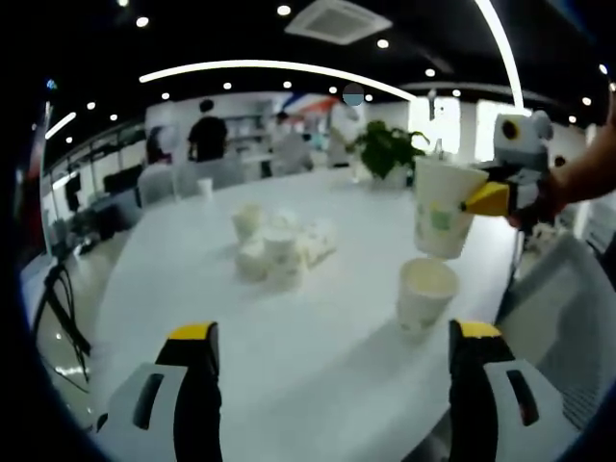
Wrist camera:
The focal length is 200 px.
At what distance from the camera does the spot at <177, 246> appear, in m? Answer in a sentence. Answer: The depth is 0.427 m.
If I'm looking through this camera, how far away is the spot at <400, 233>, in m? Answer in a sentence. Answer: It's 0.482 m away.
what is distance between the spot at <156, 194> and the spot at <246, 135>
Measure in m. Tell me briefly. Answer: 3.637 m or so.
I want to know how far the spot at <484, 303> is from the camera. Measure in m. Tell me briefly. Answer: About 0.247 m from the camera.
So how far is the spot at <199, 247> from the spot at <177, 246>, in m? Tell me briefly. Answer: roughly 0.081 m
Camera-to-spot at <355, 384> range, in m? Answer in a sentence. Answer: It's about 0.169 m away.
